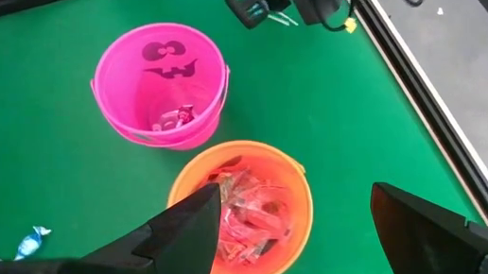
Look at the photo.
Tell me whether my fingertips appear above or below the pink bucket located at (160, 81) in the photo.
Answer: below
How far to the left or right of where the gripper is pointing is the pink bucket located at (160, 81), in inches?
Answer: left by 6.9
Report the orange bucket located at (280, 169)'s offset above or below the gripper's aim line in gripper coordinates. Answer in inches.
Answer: down by 3.7
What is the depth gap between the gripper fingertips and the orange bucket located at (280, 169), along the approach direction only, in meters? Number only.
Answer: 0.220
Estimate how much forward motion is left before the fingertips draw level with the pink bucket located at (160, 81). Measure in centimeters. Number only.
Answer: 35.7
